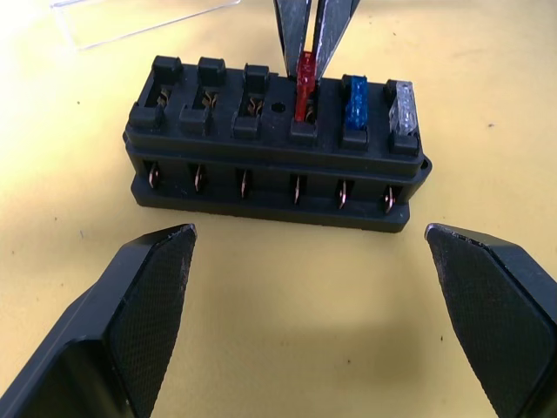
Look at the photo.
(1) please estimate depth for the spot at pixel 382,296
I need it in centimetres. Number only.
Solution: 10.7
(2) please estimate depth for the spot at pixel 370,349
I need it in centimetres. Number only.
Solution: 9.8
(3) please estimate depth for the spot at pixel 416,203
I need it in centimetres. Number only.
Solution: 12.7
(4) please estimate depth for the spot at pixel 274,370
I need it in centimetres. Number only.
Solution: 9.5
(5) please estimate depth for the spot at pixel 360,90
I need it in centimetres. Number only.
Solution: 10.8
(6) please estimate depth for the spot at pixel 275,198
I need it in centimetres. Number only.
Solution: 11.7
